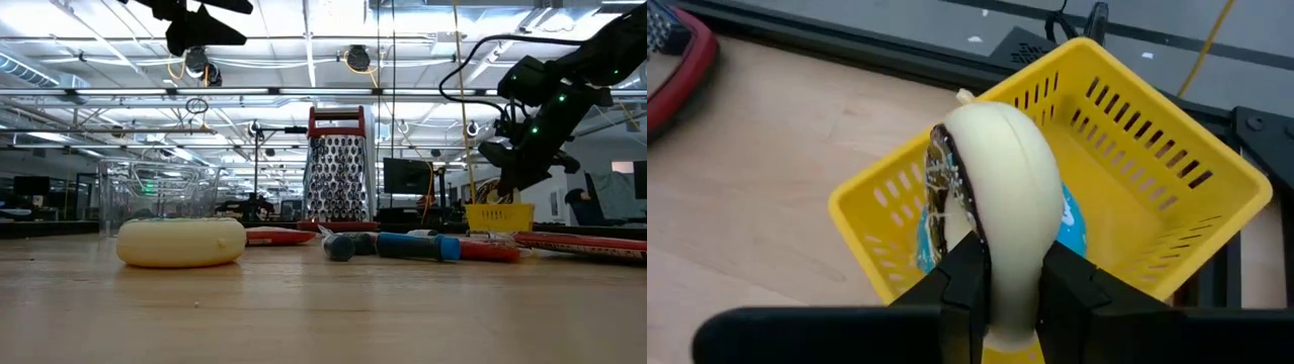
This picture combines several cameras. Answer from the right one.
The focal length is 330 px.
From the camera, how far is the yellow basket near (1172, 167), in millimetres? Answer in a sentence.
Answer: The yellow basket near (1172, 167) lies at roughly 168 mm from the camera.
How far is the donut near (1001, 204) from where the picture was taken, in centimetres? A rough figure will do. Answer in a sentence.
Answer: From where the picture was taken, the donut near (1001, 204) is about 9 cm away.
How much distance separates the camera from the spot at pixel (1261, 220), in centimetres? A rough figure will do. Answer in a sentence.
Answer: The spot at pixel (1261, 220) sits 18 cm from the camera.
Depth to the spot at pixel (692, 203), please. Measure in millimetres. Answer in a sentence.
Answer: Looking through the camera, the spot at pixel (692, 203) is about 206 mm away.
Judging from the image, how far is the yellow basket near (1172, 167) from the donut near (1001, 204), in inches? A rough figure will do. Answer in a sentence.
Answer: The distance of the yellow basket near (1172, 167) from the donut near (1001, 204) is about 5 in.
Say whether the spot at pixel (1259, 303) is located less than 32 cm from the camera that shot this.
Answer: yep
